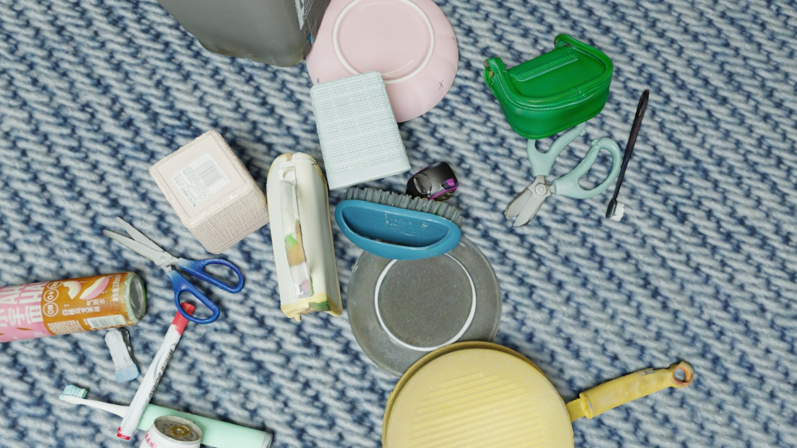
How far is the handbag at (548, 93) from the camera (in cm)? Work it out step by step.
Edge pixels: (499, 104), (613, 65)
Actual size parallel to the image plane: about 14.3 cm
Apparent size = sqrt((613 - 499)^2 + (104 - 65)^2) = 120 px
Focal length: about 570 px
Depth = focal length * actual size / apparent size = 570 * 14.3 / 120 = 67.9 cm
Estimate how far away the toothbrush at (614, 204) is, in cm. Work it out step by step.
Edge pixels: (649, 91), (612, 219)
Actual size parallel to the image plane: about 16.4 cm
Apparent size = sqrt((649 - 612)^2 + (219 - 91)^2) = 133 px
Depth = focal length * actual size / apparent size = 570 * 16.4 / 133 = 70.3 cm
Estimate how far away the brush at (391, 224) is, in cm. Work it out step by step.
Edge pixels: (335, 211), (462, 237)
Actual size parallel to the image plane: about 14.2 cm
Apparent size = sqrt((462 - 335)^2 + (237 - 211)^2) = 130 px
Depth = focal length * actual size / apparent size = 570 * 14.2 / 130 = 62.3 cm
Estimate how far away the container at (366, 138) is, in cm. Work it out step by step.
Edge pixels: (345, 77), (370, 181)
Actual size parallel to the image plane: about 11.8 cm
Apparent size = sqrt((370 - 345)^2 + (181 - 77)^2) = 107 px
Depth = focal length * actual size / apparent size = 570 * 11.8 / 107 = 62.9 cm
